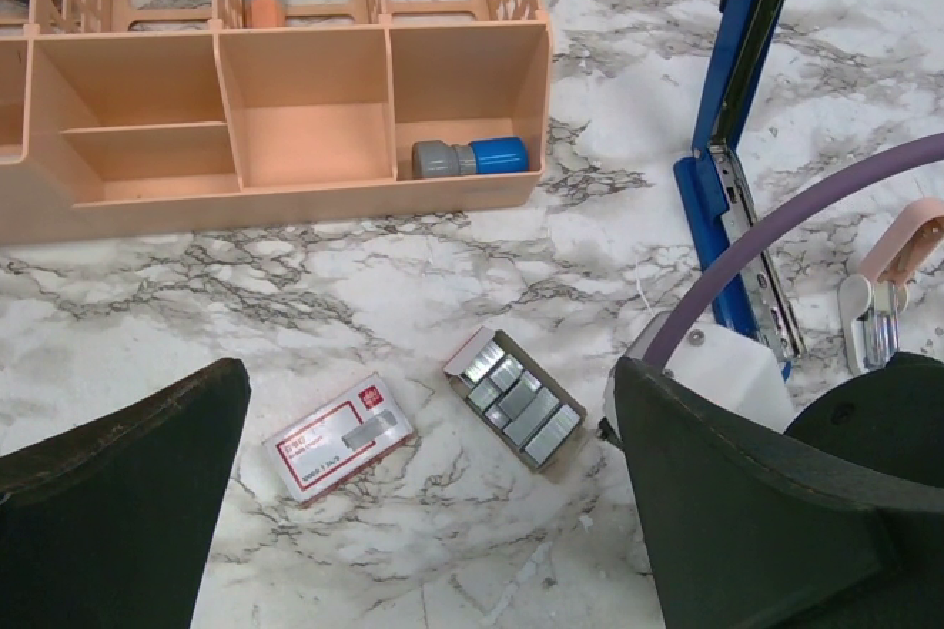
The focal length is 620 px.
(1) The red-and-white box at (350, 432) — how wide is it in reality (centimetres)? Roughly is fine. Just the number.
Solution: 4
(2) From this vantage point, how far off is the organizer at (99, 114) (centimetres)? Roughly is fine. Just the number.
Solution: 33
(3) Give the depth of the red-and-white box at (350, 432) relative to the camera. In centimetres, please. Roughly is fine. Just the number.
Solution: 31
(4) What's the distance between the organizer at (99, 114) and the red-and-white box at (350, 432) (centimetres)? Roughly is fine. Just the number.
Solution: 22
